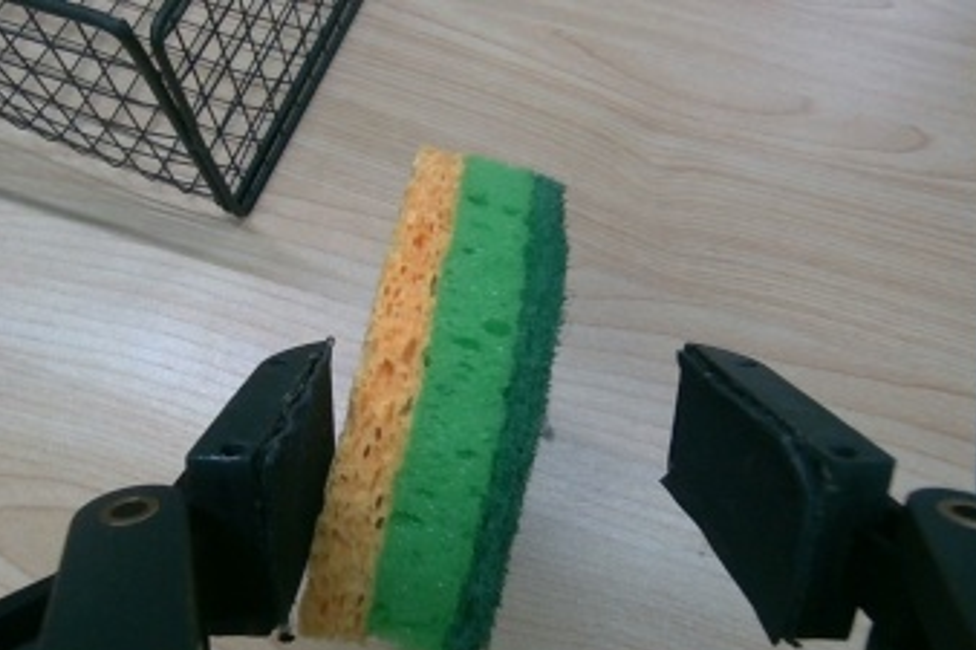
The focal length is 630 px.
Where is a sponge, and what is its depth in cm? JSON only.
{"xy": [425, 483], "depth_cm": 8.4}
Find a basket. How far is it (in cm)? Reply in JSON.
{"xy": [168, 85], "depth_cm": 14.8}
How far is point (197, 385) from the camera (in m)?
0.188
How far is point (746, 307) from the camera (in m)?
0.198
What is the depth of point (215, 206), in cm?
20.9
